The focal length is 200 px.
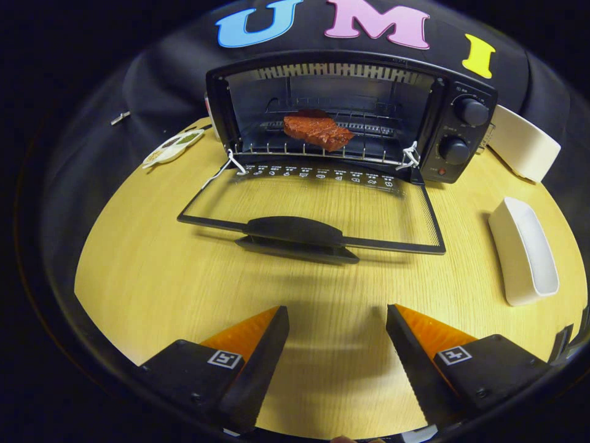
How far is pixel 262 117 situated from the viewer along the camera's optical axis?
0.931 ft

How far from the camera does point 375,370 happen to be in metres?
0.10

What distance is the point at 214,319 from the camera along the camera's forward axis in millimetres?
164

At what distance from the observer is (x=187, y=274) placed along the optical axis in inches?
8.04

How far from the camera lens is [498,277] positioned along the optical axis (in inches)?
4.82

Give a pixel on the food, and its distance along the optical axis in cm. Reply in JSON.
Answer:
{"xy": [316, 130], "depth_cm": 21.5}

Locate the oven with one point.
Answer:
[461,83]

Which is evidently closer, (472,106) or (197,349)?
(197,349)

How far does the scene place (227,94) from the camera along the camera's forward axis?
0.619ft

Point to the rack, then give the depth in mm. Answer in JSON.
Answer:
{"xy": [378, 155], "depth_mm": 227}

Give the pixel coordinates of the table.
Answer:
[138, 283]

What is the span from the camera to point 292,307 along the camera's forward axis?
15.9cm

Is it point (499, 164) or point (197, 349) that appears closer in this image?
point (197, 349)

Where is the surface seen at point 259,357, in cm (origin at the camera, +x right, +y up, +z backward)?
(-2.2, -7.5, -7.7)

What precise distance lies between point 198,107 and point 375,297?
2.870ft

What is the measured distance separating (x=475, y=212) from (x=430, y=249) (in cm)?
14.2

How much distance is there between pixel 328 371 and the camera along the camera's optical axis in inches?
4.42

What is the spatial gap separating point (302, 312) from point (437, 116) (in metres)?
0.26

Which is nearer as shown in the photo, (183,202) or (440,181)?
(440,181)

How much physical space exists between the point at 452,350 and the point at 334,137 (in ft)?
0.78

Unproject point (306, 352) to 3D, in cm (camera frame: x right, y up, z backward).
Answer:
(0.3, -11.9, -12.8)
